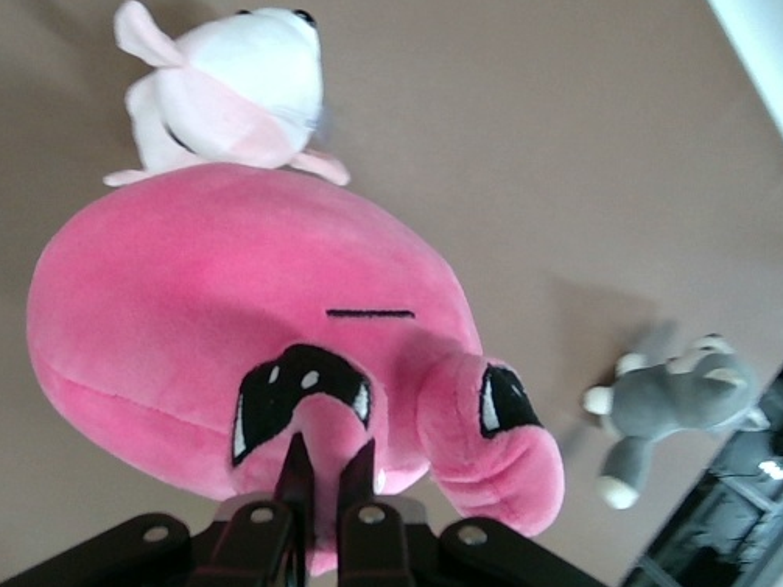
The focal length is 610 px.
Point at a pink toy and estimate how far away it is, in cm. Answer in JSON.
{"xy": [224, 309], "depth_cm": 19.7}
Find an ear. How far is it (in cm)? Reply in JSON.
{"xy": [140, 39], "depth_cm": 34.2}
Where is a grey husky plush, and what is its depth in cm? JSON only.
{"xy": [704, 390], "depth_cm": 74.5}
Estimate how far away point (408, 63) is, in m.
0.564
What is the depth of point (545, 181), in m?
0.681
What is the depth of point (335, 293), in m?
0.207
